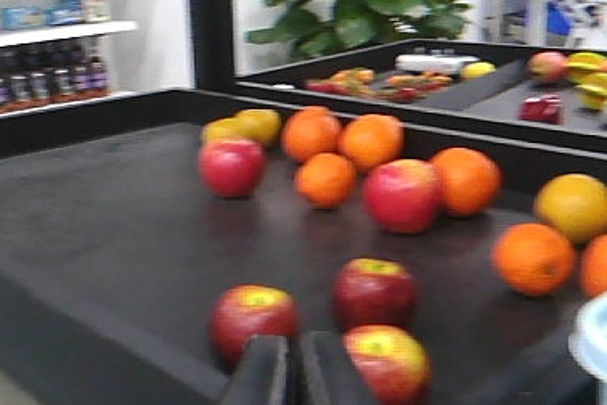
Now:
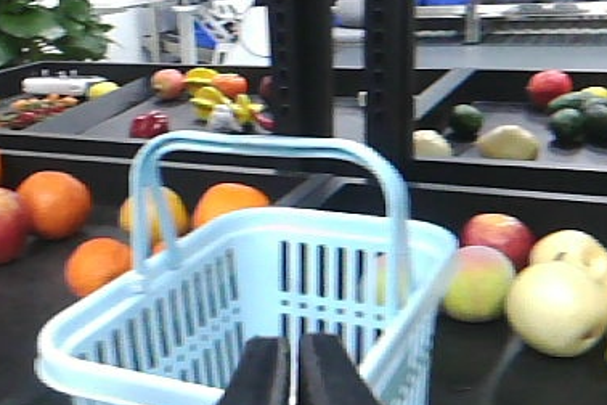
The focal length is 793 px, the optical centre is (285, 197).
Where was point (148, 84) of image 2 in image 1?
[525, 66]
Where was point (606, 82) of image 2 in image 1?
out of view
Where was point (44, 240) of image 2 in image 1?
[447, 216]
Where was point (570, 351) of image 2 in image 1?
out of view
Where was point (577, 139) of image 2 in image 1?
out of view
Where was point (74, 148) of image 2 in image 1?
[466, 126]
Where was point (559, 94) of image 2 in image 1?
out of view
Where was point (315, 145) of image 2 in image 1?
out of view
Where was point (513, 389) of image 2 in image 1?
out of view
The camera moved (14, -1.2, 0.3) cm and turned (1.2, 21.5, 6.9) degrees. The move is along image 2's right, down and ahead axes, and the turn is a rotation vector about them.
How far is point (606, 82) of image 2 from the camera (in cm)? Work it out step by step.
In image 1: out of view, so can't triangulate
Estimated depth ≈ 161.4 cm
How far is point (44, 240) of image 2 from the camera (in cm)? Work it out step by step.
In image 1: (447, 216)
Lens distortion: small
With the camera's turn undone = (447, 216) rotated by (-1.2, -21.5, -6.9) degrees = (149, 231)
Disparity in x = 149 - 44 = 105 px
Pixels from centre = 149 - 285 = -136 px
Depth = (focal length × move right - pixels from centre × move ahead) / disparity = (793 × 14 - (-136) × 0.3) / 105 = (11102 - (-40.8)) / 105 = 11142.8 / 105 = 106.1 cm
